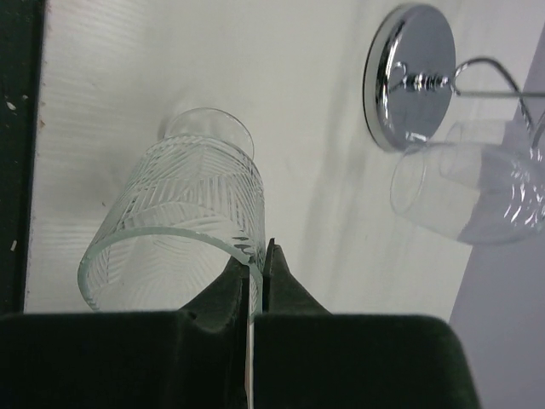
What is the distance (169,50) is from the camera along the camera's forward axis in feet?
0.635

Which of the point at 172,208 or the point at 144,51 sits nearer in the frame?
the point at 172,208

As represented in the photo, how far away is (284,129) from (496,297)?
0.594m

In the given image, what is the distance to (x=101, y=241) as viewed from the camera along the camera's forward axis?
0.111 meters

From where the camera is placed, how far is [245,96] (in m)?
0.234

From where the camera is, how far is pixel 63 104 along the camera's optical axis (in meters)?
0.168

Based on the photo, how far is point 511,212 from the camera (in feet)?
0.719

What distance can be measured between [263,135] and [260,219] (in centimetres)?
12.3

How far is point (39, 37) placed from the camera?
155 mm

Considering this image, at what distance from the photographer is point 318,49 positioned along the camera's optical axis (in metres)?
0.264

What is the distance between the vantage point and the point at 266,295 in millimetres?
91

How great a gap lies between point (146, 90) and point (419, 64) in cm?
26.1

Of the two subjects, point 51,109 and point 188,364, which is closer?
point 188,364

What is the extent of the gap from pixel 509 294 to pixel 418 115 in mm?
465

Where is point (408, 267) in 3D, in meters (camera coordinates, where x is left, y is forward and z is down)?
(-0.192, 0.479, 0.089)

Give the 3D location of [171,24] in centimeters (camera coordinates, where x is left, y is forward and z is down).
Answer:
(5.9, 19.0, -10.4)

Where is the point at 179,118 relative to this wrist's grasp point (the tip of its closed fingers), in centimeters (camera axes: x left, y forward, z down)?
(5.4, 5.9, -7.5)

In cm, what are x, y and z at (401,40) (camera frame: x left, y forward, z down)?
(-11.4, 29.8, -14.9)

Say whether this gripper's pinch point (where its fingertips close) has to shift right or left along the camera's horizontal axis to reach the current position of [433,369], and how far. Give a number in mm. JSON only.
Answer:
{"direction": "right", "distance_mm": 21}

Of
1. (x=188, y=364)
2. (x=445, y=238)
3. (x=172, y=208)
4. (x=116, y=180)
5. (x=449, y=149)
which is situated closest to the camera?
(x=188, y=364)

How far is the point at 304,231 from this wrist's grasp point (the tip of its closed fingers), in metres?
0.167

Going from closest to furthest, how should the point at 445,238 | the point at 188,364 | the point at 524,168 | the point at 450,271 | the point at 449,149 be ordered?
the point at 188,364
the point at 524,168
the point at 449,149
the point at 445,238
the point at 450,271

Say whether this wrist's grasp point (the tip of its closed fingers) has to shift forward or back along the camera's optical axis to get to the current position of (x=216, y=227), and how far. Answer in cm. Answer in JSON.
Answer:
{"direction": "back", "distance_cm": 3.3}

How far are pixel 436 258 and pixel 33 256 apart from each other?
1.755 feet

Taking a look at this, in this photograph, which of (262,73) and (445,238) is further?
(445,238)

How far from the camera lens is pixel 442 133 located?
1.418 feet

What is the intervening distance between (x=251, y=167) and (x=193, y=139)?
3.1cm
